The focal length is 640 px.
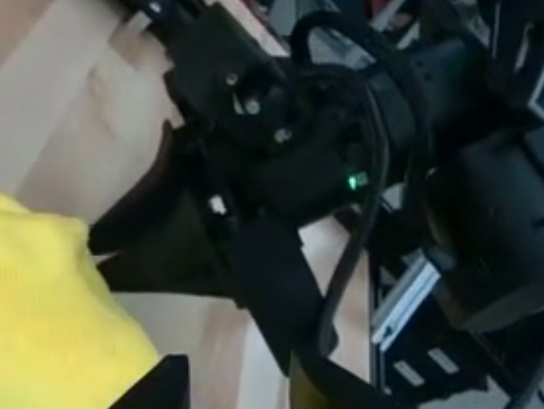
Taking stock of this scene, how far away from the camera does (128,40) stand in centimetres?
48.1

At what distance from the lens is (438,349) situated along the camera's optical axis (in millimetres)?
697

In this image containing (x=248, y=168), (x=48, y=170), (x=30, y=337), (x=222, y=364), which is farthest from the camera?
(x=222, y=364)

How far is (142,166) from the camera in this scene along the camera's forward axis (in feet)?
1.368

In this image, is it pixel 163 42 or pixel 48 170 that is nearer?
pixel 48 170

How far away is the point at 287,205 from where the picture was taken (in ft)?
0.878

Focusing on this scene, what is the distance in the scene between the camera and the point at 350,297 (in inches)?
22.27

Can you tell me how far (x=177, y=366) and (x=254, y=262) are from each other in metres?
0.142

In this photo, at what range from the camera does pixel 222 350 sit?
391mm

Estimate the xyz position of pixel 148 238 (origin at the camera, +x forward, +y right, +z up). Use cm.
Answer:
(28.8, -5.7, -1.6)

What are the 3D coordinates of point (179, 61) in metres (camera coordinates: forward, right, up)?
(0.265, -0.039, 0.058)

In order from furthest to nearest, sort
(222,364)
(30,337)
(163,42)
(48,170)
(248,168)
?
(163,42) > (222,364) > (48,170) > (248,168) > (30,337)

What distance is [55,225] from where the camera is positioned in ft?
0.897

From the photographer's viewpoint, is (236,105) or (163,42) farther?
(163,42)

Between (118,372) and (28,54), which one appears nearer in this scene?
(118,372)

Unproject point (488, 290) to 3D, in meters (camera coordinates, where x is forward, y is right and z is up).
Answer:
(0.255, 0.081, -0.033)

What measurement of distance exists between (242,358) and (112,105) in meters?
0.189

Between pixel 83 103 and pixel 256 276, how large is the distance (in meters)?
0.222

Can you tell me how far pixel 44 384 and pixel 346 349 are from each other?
12.60 inches

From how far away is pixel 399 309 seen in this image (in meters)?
0.570

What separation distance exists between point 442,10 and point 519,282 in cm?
12.9

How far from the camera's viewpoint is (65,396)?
0.239m

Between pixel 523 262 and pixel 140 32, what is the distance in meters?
0.355
